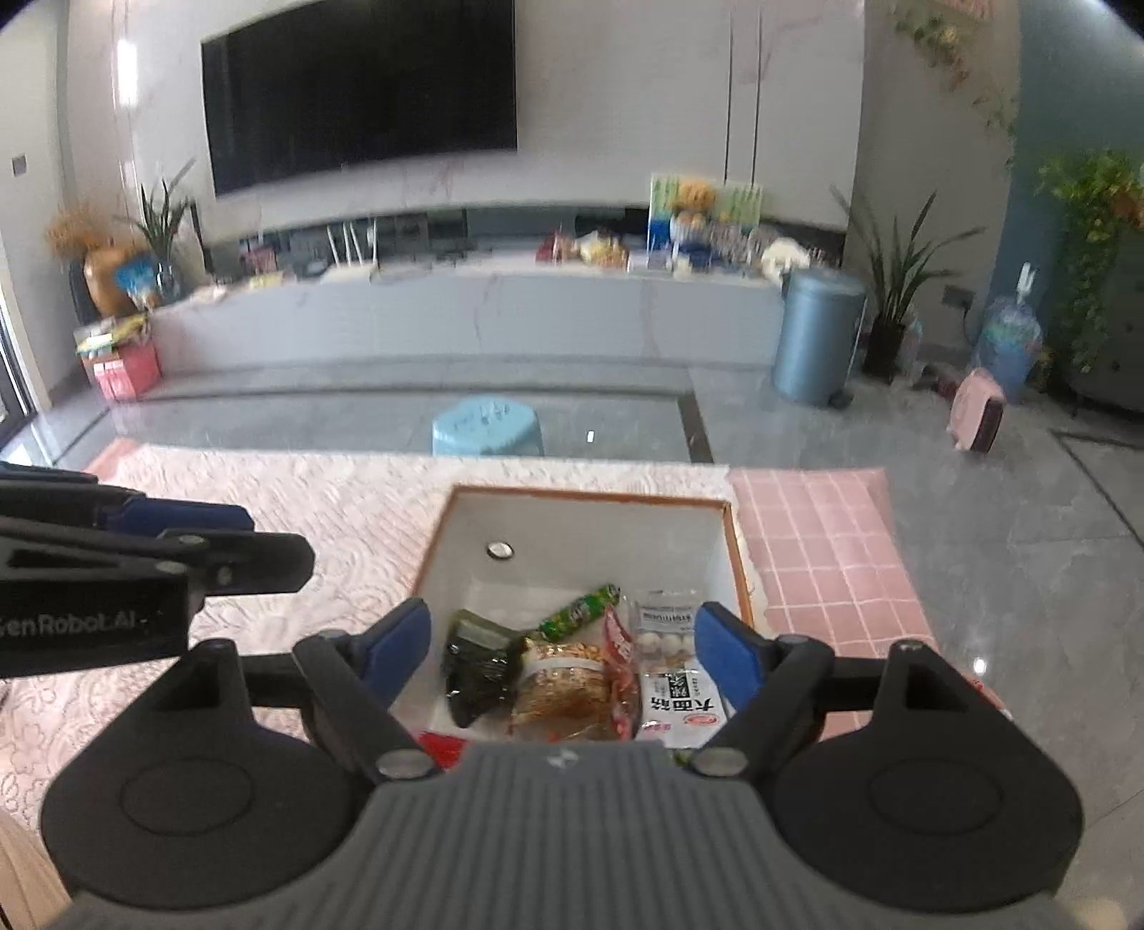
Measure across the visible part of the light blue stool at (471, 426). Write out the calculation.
True size ≈ 24.4 cm
Edge pixels: (432, 426), (540, 426)
Apparent size = 540 - 432 = 108 px
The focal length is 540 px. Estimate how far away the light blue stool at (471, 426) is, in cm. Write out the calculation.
Depth = focal length · true size / apparent size = 540 · 24.4 / 108 = 122.0 cm
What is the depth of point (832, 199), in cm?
157.7
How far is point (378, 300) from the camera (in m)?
1.68
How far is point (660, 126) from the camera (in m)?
1.49
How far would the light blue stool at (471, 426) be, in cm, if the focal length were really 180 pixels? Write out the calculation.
Depth = focal length · true size / apparent size = 180 · 24.4 / 108 = 40.7 cm
